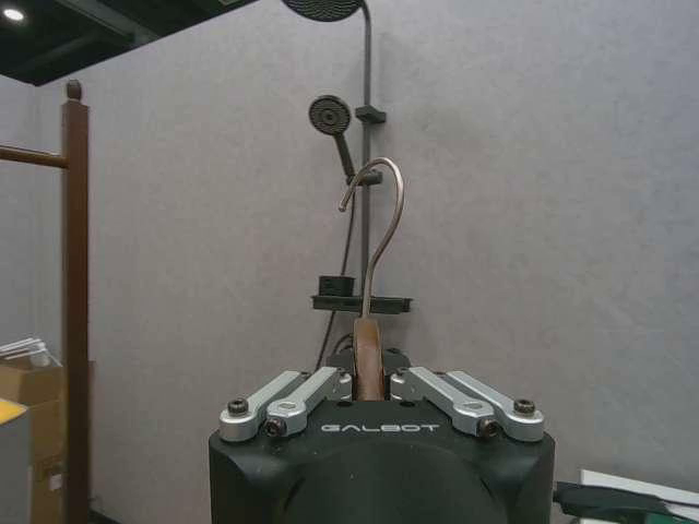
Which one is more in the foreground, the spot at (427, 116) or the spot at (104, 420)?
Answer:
the spot at (427, 116)
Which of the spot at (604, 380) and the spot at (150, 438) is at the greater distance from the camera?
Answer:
the spot at (150, 438)
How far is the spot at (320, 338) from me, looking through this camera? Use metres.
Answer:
1.41 m
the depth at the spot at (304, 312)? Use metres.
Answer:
1.45 m
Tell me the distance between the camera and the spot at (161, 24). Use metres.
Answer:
4.51 m
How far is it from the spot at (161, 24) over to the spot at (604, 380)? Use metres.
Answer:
5.18 m
